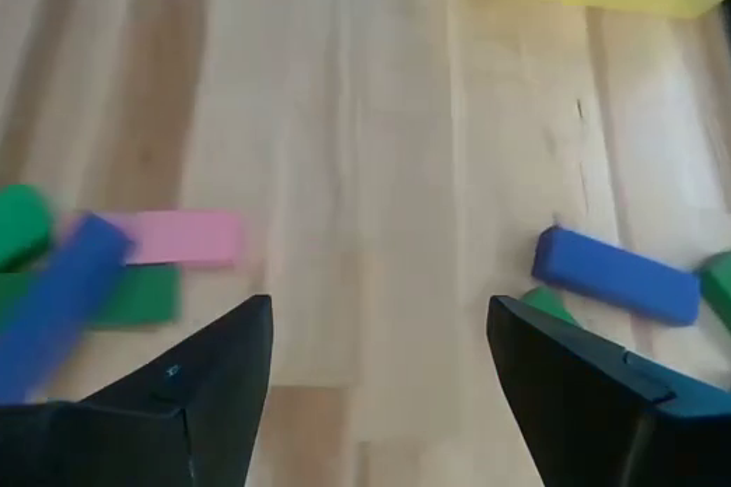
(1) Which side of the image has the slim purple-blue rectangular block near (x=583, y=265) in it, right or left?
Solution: Right.
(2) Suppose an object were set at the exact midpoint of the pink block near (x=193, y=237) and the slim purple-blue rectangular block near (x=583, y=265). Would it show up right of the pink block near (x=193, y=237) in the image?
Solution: Yes.
